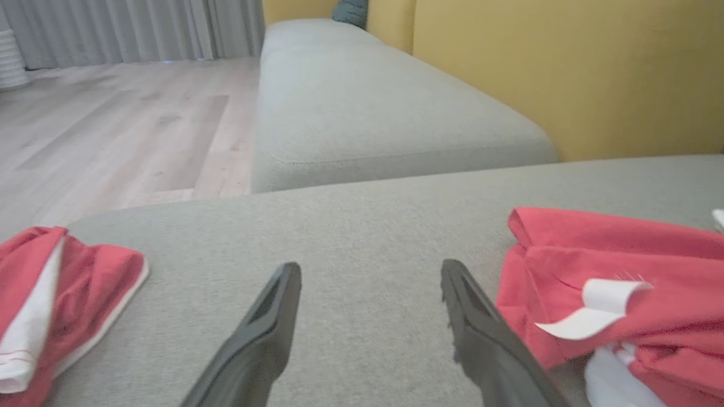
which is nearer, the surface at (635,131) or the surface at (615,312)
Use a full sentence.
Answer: For the surface at (635,131) versus the surface at (615,312), closer to the camera is the surface at (615,312).
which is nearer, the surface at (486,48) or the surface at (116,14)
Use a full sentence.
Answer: For the surface at (486,48) versus the surface at (116,14), closer to the camera is the surface at (486,48).
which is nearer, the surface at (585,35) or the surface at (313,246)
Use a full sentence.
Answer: For the surface at (585,35) versus the surface at (313,246), closer to the camera is the surface at (313,246).
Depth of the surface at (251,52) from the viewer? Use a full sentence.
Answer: Measured from the camera, the surface at (251,52) is 345.2 centimetres away.
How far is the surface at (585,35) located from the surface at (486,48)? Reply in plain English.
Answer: Straight-line distance, the surface at (585,35) to the surface at (486,48): 35.1 centimetres.
